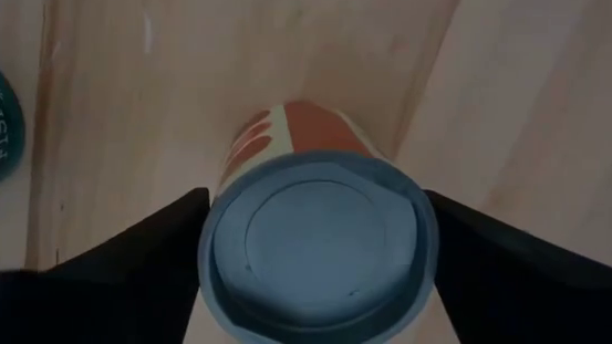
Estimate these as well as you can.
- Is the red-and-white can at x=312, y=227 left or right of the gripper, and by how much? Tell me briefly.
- Probably 0.4 cm left.
